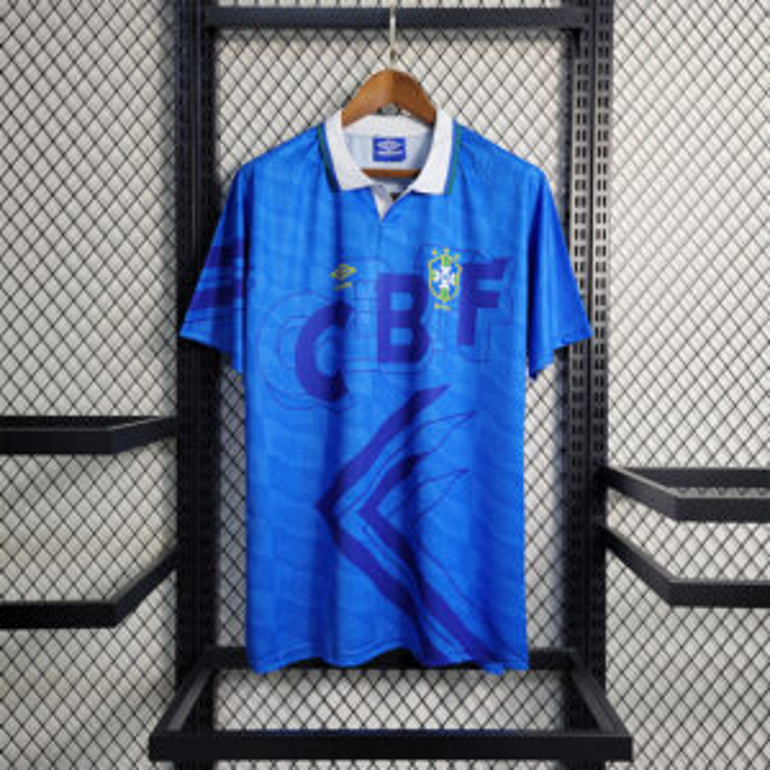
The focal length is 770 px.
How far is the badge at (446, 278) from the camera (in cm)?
108.0
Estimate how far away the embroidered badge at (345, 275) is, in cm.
108.0
